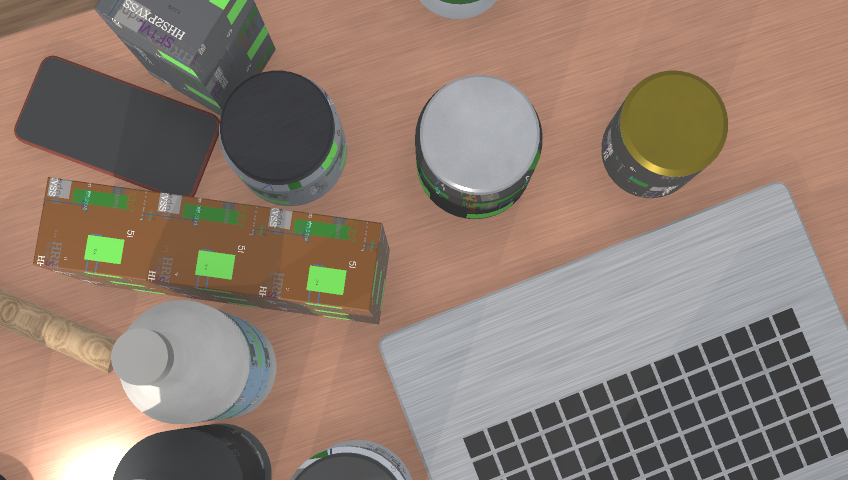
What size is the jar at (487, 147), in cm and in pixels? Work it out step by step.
True size ≈ 8.7 cm
Edge pixels: (415, 147), (541, 147)
Apparent size = 541 - 415 = 126 px
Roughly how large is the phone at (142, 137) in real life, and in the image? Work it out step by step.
True size ≈ 14.8 cm
Edge pixels: (27, 95), (208, 161)
Apparent size = √((208 - 27)² + (161 - 95)²) = 193 px
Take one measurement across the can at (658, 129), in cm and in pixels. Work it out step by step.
True size ≈ 7.1 cm
Edge pixels: (626, 98), (700, 171)
Apparent size = √((700 - 626)² + (171 - 98)²) = 104 px
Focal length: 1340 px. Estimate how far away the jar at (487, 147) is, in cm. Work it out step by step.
Depth = focal length × true size / apparent size = 1340 × 8.7 / 126 = 92.5 cm
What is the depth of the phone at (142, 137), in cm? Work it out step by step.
Depth = focal length × true size / apparent size = 1340 × 14.8 / 193 = 102.8 cm
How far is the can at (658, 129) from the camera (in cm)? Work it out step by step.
Depth = focal length × true size / apparent size = 1340 × 7.1 / 104 = 91.5 cm
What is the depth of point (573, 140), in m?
1.023
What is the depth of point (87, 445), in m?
0.998
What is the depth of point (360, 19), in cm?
103.4
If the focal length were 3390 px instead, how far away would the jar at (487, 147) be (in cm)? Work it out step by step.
Depth = focal length × true size / apparent size = 3390 × 8.7 / 126 = 234.1 cm
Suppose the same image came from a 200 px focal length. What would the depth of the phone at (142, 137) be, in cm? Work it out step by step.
Depth = focal length × true size / apparent size = 200 × 14.8 / 193 = 15.3 cm
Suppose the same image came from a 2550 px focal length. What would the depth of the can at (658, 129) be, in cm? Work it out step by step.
Depth = focal length × true size / apparent size = 2550 × 7.1 / 104 = 174.1 cm
